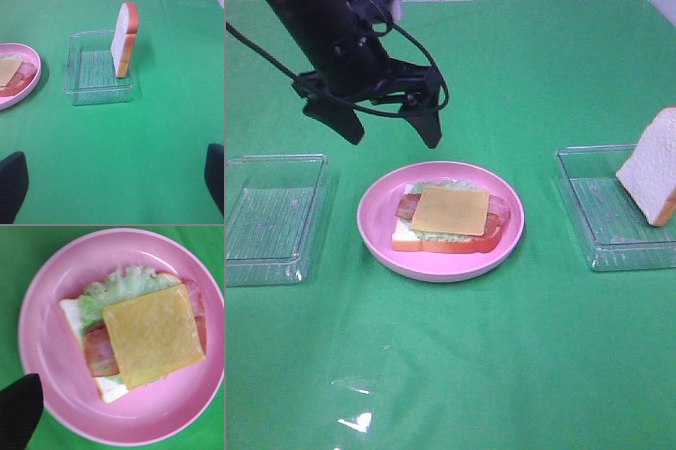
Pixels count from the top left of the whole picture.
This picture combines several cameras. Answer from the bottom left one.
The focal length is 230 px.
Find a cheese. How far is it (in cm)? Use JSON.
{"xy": [151, 333], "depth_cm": 21.7}
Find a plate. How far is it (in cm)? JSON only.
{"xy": [38, 319], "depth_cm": 20.8}
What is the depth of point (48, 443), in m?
0.234
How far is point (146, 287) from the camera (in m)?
0.224
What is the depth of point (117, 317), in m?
0.210
